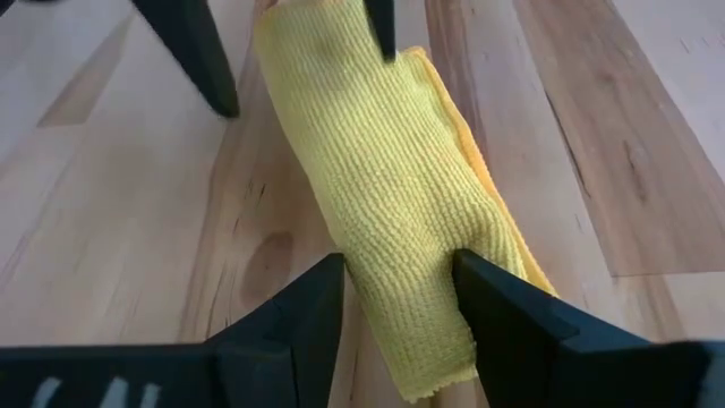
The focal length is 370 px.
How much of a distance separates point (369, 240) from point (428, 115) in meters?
0.050

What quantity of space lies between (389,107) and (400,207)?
3.7cm

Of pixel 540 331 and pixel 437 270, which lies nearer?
pixel 540 331

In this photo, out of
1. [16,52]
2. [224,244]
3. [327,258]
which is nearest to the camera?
[327,258]

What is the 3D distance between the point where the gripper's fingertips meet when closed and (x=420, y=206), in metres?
0.019

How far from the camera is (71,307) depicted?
0.481 ft

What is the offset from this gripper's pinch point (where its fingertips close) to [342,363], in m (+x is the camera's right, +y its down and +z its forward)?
(-0.019, 0.036, 0.017)

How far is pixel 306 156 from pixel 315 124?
0.038ft

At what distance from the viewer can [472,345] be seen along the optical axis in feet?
0.307

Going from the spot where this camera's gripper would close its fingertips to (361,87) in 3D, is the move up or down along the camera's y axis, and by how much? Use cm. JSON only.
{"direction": "up", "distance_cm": 5.9}

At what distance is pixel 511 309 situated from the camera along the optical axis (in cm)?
7.1

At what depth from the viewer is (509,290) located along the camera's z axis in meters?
0.077

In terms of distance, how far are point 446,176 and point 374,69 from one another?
1.86 inches

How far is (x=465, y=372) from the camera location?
98mm

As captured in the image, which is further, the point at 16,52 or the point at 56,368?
the point at 16,52

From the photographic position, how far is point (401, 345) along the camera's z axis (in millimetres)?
101

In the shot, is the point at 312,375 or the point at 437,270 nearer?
the point at 312,375

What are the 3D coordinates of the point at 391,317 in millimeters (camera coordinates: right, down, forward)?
(7, 32, 103)

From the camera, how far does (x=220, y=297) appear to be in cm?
14.1

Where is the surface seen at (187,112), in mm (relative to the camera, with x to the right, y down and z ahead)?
(-95, -49, 191)

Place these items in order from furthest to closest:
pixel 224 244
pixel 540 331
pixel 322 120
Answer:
pixel 224 244, pixel 322 120, pixel 540 331

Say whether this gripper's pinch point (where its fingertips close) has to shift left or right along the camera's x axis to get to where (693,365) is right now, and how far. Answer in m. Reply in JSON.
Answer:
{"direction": "right", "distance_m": 0.022}

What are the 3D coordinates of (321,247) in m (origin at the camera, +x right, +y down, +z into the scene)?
(-0.019, 0.017, 0.146)

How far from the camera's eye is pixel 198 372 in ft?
0.114

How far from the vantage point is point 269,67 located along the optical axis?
13.7 centimetres

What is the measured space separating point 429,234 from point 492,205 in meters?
0.021

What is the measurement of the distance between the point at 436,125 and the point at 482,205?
0.108 feet
